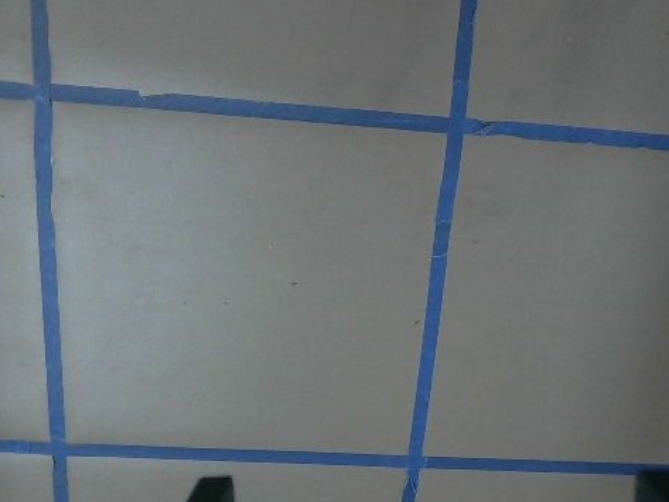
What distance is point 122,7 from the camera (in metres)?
0.394

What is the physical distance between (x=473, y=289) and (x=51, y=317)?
281mm

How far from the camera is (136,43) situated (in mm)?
399

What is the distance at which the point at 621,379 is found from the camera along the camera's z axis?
464mm

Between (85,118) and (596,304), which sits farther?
(596,304)

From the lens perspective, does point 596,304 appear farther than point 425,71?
Yes

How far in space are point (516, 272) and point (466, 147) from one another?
0.093 meters

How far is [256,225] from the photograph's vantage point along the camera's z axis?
431 millimetres

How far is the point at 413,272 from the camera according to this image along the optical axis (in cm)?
44.1

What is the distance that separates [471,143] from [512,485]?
0.856ft

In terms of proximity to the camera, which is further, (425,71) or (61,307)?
(61,307)

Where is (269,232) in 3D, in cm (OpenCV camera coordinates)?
(-4.2, -1.2, 43.3)

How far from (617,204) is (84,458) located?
41.0cm

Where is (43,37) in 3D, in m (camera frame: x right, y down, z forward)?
(-0.171, -0.126, 0.399)

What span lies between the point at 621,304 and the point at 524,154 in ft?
0.427

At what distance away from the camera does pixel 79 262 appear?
0.438m

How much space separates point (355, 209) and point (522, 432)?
0.208 m

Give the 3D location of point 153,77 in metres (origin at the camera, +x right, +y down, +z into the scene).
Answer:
(-0.109, -0.105, 0.405)

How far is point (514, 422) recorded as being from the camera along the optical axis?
47.3cm

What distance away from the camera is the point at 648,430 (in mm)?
476

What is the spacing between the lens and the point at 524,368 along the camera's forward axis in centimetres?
46.1
